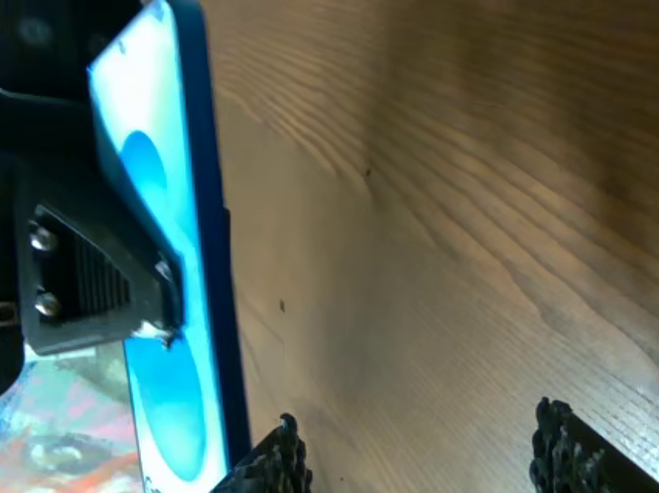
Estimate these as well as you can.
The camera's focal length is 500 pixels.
**Question:** How far left or right, up or down, and forward or back must the fingertips move to reach the phone? (Unit: mm) Count right and up and forward as positive.
**Answer:** (-62, +66, +58)

